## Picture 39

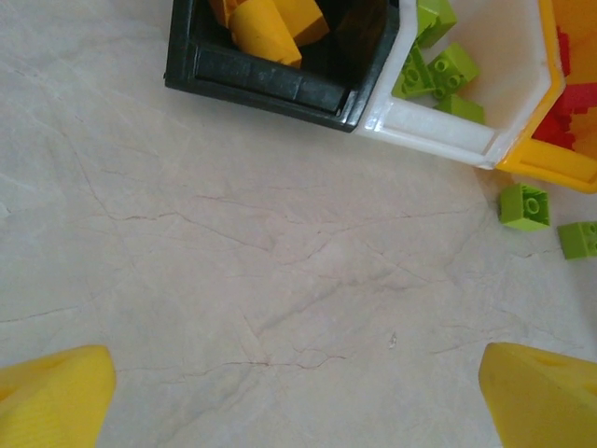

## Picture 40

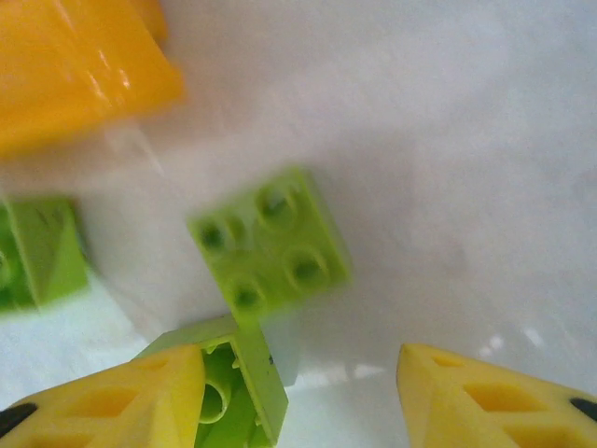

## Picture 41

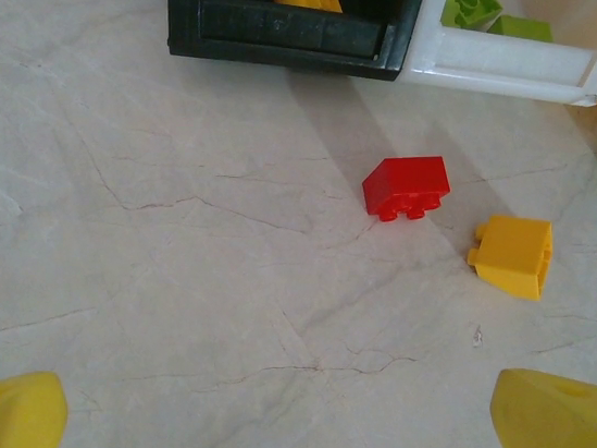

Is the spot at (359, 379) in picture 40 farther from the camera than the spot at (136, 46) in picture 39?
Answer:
no
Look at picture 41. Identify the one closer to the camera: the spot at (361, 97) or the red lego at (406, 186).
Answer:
the red lego at (406, 186)
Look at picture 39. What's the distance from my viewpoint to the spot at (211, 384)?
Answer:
20.1 cm
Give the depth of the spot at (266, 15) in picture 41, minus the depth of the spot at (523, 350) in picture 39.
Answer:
12.5 cm
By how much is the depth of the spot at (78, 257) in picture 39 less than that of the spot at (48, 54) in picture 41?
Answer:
2.9 cm
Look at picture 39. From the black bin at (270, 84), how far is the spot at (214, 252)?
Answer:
10.5 cm
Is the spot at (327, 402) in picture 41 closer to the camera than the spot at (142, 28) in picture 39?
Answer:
yes
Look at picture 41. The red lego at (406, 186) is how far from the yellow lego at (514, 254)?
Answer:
6.7 cm
